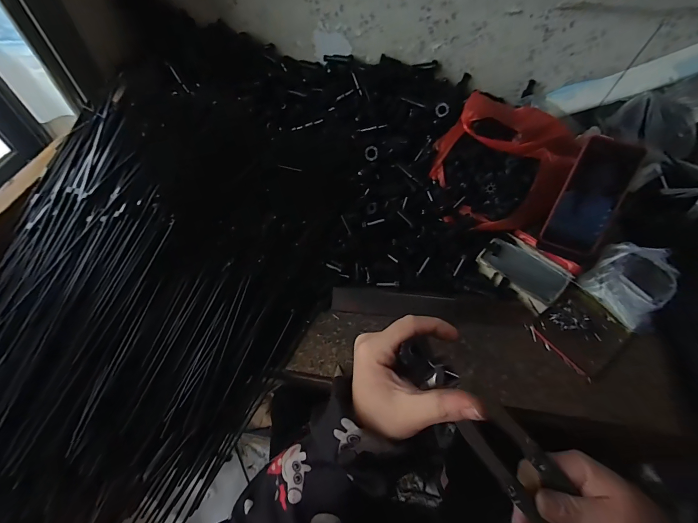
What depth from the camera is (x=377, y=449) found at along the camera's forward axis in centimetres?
23.5

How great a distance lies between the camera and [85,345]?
0.397 meters

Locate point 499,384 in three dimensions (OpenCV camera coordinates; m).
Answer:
(0.210, 0.172, 0.478)

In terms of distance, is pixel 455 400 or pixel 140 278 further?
pixel 140 278

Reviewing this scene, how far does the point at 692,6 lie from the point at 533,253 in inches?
22.26

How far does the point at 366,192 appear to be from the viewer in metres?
0.595

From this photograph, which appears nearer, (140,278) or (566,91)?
(140,278)

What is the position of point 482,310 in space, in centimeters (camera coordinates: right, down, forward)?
(20.8, 7.6, 53.5)

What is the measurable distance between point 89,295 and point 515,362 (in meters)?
0.572

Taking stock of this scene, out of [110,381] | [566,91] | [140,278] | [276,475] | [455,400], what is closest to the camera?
[455,400]

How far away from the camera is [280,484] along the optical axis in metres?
0.278

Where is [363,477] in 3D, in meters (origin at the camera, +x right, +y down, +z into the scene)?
(0.010, 0.151, 0.240)

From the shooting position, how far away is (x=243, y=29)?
76.3 centimetres

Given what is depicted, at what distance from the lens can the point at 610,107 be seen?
70.4cm

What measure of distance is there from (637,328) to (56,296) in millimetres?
802

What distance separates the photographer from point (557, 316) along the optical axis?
0.523m

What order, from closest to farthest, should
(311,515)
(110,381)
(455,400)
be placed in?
(455,400), (311,515), (110,381)

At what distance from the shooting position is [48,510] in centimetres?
35.5

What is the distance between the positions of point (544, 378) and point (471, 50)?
0.660 meters

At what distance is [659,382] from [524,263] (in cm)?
23.2

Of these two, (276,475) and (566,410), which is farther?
(566,410)

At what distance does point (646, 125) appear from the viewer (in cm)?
61.1

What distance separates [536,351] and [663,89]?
0.605 m
